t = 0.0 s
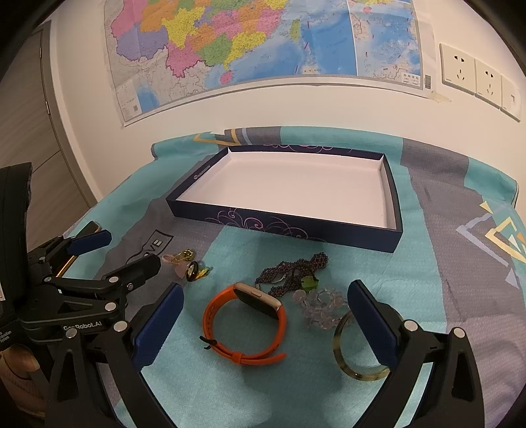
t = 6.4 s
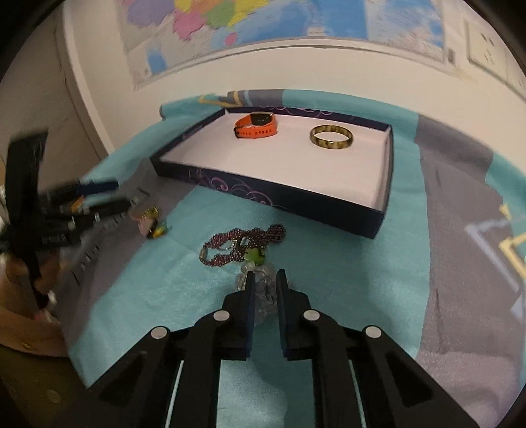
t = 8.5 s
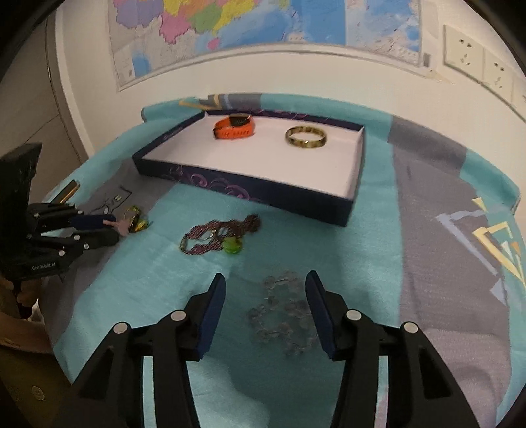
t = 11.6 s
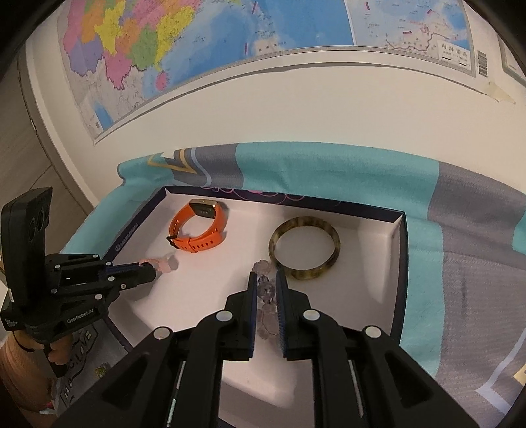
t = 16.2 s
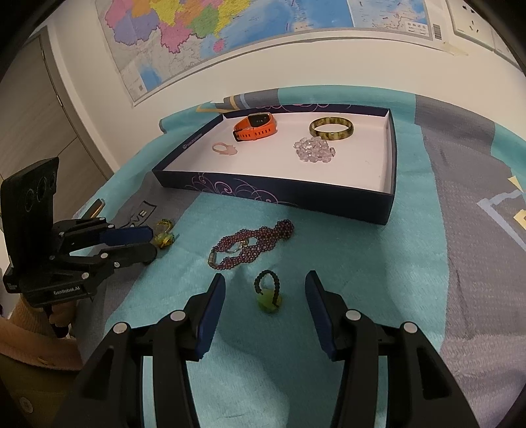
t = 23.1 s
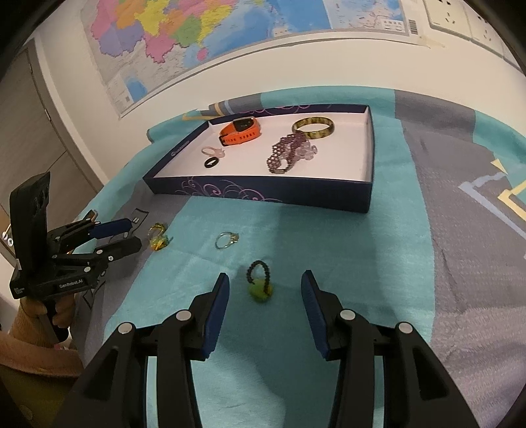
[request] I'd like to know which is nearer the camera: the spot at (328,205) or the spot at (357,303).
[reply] the spot at (357,303)
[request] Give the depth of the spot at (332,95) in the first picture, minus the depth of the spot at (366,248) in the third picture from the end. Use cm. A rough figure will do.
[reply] 16 centimeters
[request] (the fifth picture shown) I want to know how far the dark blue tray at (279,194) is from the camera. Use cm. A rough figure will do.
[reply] 17 centimeters
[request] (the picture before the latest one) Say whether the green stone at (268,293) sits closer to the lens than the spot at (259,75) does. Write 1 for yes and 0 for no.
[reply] 1
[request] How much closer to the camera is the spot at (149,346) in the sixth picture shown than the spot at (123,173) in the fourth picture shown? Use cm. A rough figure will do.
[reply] 38 centimeters
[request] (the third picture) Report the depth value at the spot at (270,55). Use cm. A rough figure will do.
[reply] 28 centimeters
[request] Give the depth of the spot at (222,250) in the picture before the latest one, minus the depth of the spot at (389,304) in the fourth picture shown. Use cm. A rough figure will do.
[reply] 5 centimeters
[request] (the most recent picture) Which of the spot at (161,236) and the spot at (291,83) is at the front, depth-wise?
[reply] the spot at (161,236)
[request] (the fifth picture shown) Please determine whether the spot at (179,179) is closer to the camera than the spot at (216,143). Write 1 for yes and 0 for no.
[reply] 1
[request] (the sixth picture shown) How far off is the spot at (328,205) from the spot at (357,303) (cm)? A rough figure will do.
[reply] 8 centimeters
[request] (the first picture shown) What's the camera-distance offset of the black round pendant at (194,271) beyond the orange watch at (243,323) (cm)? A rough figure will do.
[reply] 4 centimeters
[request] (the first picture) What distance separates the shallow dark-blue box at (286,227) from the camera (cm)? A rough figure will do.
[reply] 21 centimeters
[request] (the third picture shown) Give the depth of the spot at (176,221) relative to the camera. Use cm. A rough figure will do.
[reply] 19 centimeters
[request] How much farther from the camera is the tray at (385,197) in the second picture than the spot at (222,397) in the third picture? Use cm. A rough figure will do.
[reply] 5 centimeters
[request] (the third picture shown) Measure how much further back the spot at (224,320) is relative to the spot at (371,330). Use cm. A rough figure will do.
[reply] 6 centimeters
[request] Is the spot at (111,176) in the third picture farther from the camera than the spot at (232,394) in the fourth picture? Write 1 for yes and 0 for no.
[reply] 1
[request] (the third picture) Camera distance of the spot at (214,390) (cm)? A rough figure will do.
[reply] 9 centimeters
